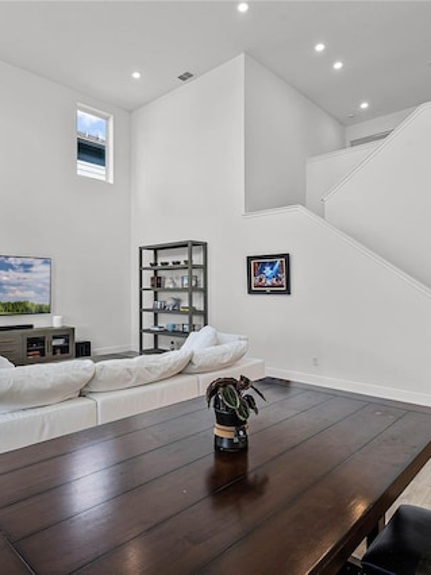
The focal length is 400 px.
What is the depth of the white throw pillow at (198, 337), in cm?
391.2
